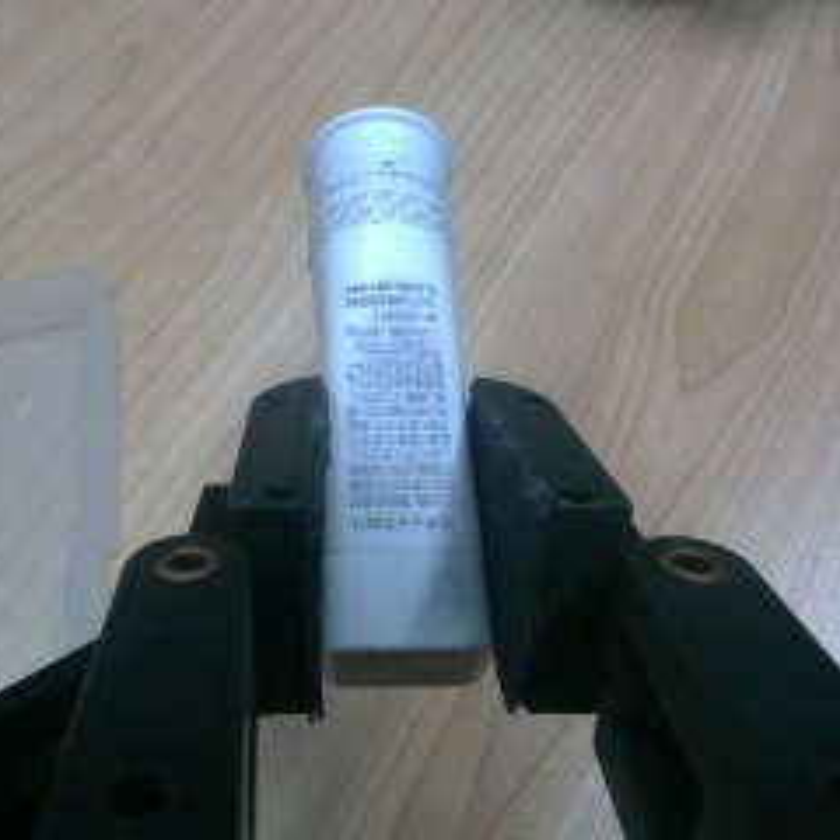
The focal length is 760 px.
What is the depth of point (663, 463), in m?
0.167
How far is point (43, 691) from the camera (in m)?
0.068
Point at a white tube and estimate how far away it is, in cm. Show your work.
Pixel: (390, 351)
Edges: (328, 397), (468, 392)
Size in pixels = sqrt((468 - 328)^2 + (397 - 392)^2) = 140 px
Real size: about 1.9 cm
Distance = focal length * real size / size in pixels = 760 * 1.9 / 140 = 10.3 cm
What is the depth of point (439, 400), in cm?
10.0
